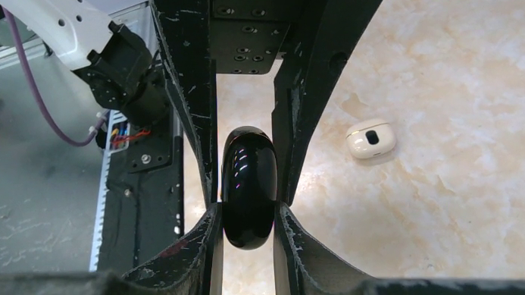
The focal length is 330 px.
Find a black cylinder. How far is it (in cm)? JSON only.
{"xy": [249, 167], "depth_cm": 13.1}
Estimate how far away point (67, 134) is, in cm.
55.1
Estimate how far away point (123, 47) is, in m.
0.396
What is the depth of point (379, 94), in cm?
42.6
